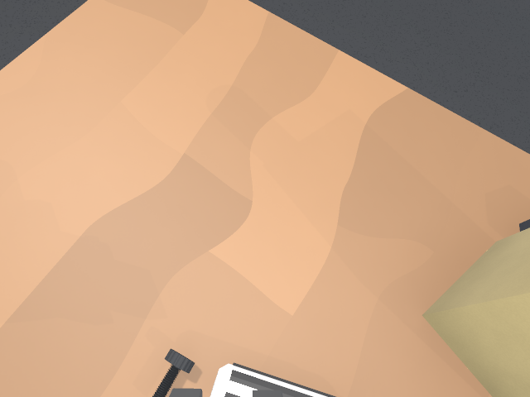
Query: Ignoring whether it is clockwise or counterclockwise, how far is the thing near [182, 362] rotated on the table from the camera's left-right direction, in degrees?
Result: 62
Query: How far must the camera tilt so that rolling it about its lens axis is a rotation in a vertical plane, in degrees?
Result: 66
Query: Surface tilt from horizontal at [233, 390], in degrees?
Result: 5
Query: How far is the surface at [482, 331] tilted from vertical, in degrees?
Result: 0
